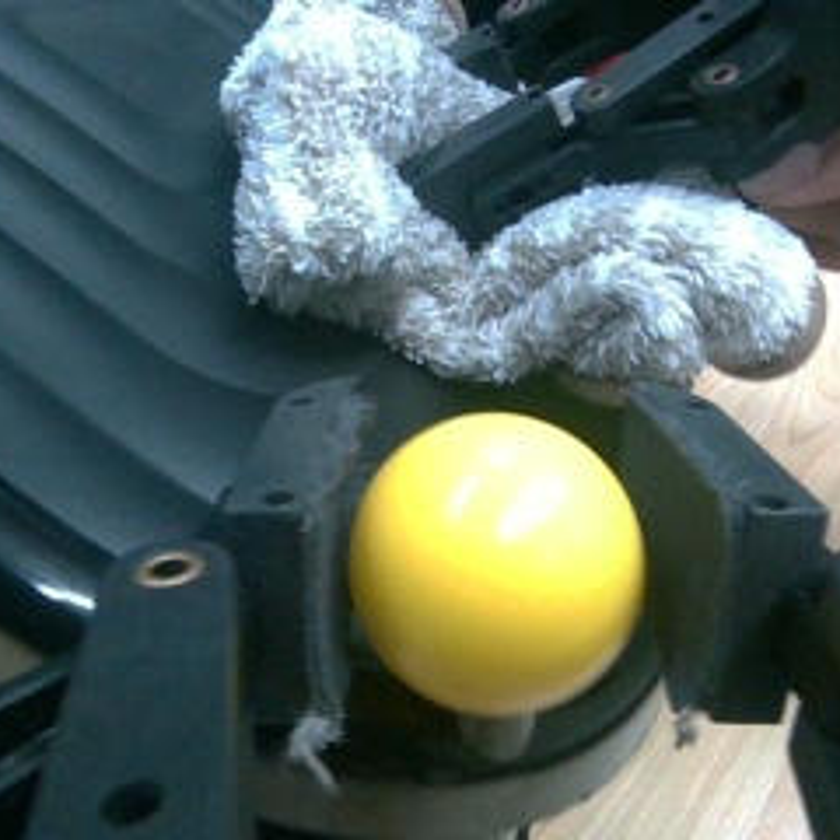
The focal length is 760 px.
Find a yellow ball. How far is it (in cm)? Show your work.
Pixel: (495, 565)
Opposite edges: (362, 498), (631, 633)
Apparent size = √((631 − 362)² + (633 − 498)²) = 301 px
Physical size ≈ 3.1 cm
Distance from the camera = focal length × physical size ÷ apparent size = 760 × 3.1 ÷ 301 = 7.8 cm
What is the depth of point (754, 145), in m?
0.14
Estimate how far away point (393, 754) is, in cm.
8.7
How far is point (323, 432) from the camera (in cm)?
8.6
